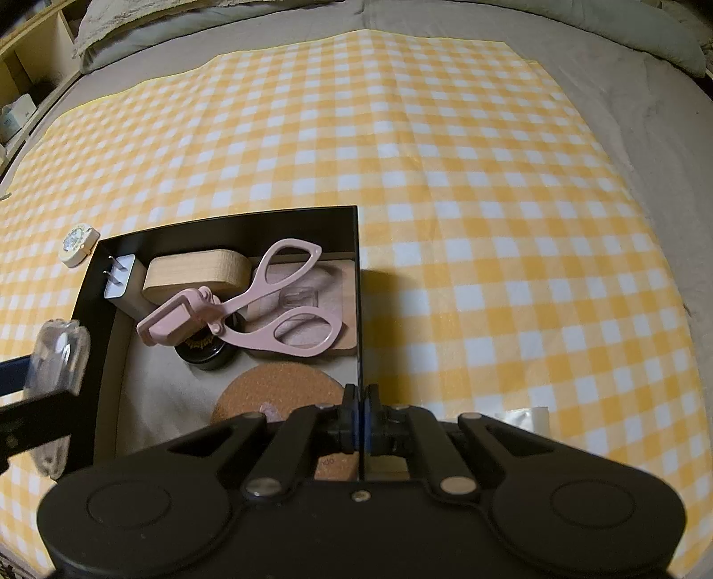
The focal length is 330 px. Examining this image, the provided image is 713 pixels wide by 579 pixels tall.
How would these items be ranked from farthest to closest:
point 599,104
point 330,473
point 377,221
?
point 599,104 > point 377,221 > point 330,473

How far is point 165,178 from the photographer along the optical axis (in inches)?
11.74

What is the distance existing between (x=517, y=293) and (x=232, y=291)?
0.199 meters

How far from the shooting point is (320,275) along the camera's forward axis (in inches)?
8.58

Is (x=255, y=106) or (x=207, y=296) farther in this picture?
(x=255, y=106)

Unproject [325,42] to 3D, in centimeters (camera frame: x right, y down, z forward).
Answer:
(-6.3, -42.7, 40.3)

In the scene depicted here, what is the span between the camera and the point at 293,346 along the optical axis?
19.5cm

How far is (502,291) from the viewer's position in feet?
0.741

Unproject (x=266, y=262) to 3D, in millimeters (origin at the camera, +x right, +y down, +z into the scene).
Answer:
(-60, -28, 194)

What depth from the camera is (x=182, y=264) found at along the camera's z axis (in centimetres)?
20.2

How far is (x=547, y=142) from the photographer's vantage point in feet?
0.974

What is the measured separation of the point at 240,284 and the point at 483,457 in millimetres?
185

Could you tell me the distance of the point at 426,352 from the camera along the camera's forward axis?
0.211 meters

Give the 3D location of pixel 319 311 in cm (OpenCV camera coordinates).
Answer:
(-2.8, 0.2, 20.1)

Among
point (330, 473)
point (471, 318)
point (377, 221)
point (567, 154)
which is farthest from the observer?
point (567, 154)

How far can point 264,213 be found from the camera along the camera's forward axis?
18.4cm

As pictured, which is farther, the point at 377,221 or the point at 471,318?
the point at 377,221

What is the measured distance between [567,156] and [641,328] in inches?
7.90

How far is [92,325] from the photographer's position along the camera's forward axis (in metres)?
0.178

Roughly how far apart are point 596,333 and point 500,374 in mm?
91

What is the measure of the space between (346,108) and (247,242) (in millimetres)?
221

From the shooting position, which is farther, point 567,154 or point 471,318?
point 567,154

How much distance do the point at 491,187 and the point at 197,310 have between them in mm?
254
